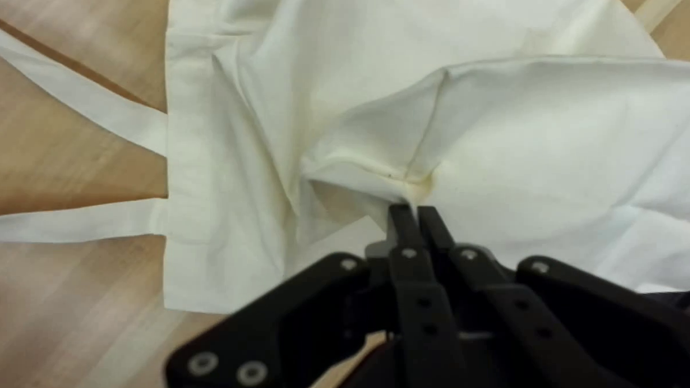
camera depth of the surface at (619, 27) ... 30.4 cm
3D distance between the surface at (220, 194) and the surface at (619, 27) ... 30.2 cm
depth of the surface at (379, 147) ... 19.0 cm
